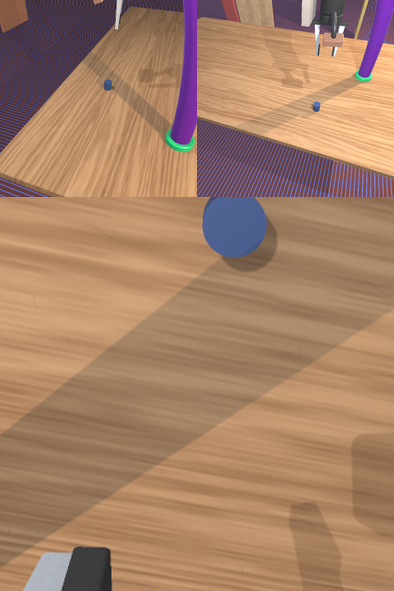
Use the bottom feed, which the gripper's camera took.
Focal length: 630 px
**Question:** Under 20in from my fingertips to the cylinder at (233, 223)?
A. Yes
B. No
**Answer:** A

